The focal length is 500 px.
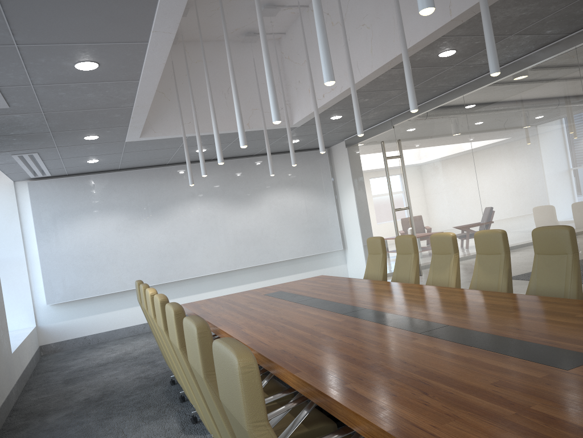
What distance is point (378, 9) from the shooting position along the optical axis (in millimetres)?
5928

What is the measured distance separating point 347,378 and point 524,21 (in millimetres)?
4387

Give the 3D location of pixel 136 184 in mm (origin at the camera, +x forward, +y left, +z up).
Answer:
(10689, 3273, 729)

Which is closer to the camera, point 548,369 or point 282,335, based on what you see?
point 548,369

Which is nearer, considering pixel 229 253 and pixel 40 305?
pixel 40 305

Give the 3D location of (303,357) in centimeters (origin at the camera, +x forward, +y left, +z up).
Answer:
(345, -8, -94)

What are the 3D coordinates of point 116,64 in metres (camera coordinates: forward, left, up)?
(4.64, 1.60, 1.42)

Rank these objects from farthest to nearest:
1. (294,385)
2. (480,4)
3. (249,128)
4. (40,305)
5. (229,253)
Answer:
(229,253) > (40,305) > (249,128) > (480,4) > (294,385)

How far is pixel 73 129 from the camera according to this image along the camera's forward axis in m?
6.74

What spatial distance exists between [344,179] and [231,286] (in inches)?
144

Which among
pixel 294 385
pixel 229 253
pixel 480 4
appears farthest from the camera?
pixel 229 253

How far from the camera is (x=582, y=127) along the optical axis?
20.0 ft

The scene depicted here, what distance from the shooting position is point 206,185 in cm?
1122

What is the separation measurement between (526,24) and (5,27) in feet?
16.2

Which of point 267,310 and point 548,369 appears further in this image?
point 267,310

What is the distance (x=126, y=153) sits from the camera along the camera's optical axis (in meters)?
9.03

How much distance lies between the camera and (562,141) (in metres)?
6.39

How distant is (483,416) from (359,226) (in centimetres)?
964

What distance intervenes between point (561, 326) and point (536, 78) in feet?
14.8

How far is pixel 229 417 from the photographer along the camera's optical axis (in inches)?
80.4

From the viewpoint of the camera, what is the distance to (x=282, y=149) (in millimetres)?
11506

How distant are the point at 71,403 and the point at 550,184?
681cm

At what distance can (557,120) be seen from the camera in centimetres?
642
